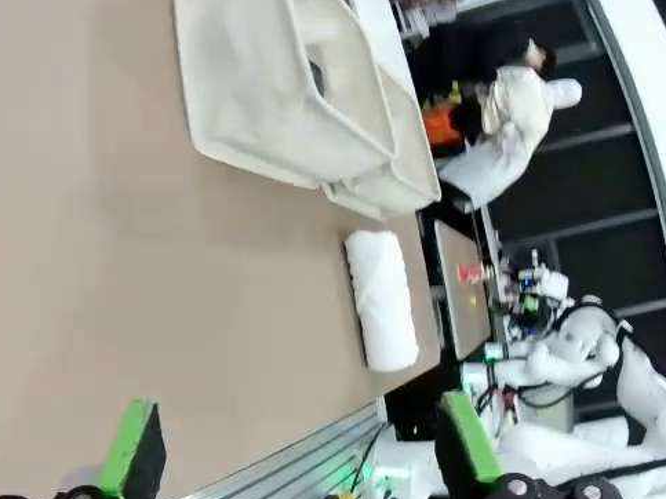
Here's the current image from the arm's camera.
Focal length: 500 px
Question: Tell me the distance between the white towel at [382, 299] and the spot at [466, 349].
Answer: 1.52 m.

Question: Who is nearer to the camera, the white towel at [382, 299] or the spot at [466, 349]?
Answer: The white towel at [382, 299].

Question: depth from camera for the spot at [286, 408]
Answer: 0.52 m.

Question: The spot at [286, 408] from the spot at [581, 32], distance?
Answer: 4.94 m.

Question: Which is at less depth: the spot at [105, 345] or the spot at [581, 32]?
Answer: The spot at [105, 345].

